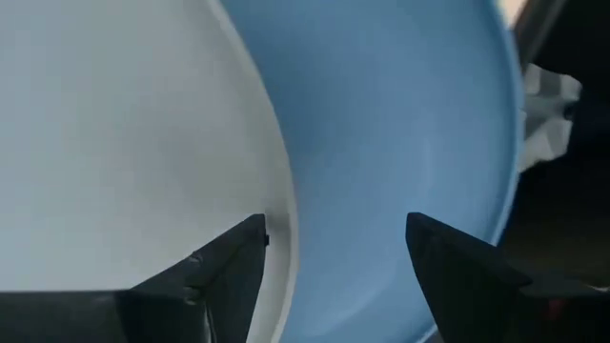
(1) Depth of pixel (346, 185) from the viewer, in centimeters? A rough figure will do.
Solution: 16 cm.
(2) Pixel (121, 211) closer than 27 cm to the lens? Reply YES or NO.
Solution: YES.
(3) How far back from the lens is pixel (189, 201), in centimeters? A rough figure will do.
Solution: 13 cm.
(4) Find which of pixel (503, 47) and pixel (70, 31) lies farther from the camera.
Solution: Pixel (503, 47).
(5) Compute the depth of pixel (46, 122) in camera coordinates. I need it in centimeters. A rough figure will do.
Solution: 11 cm.
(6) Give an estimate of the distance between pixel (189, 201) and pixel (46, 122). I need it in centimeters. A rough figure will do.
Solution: 6 cm.
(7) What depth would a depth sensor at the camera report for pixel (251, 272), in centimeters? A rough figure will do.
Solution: 9 cm.
